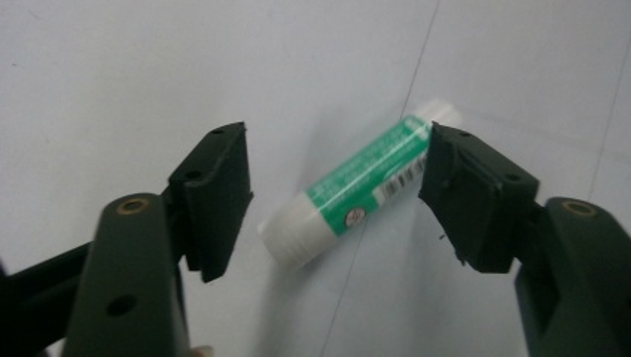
How far is the green-and-white glue stick seen at 350,191 from the point at 450,177? (in inches) -> 1.8 in
If you measured straight from the point at 301,162 to the point at 261,301 with a ruler, what would you get? (in inches) -> 2.7 in
How far does the camera sit from the green-and-white glue stick seen at 350,191? (in inches) -> 5.1 in
Camera-wise, the point at 450,177 or the point at 494,112, which is closer? -> The point at 450,177
Estimate how far from the lens the point at 549,20 is. (in inches) -> 6.2 in
What depth does the camera see the point at 301,162 at? (in inches) -> 6.2 in
I'd like the distance from the camera to the point at 573,60. (in inches) -> 6.1 in
